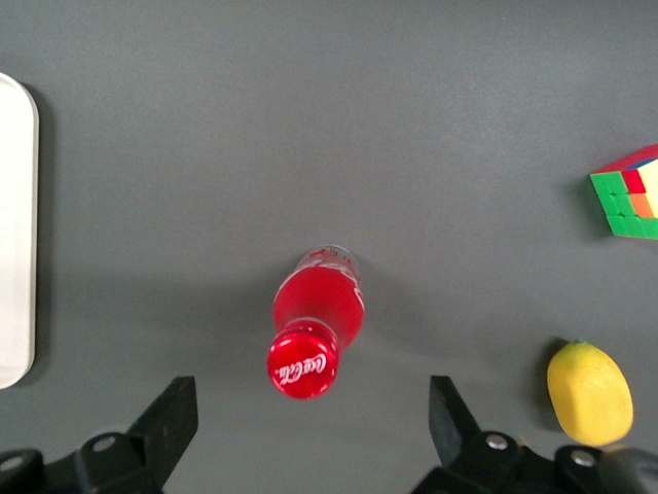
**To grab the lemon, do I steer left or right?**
Right.

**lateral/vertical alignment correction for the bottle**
Right: 0.1in and up: 0.8in.

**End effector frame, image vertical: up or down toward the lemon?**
Down.

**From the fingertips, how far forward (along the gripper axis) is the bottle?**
2.0in.

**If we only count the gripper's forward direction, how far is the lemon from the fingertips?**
5.4in.

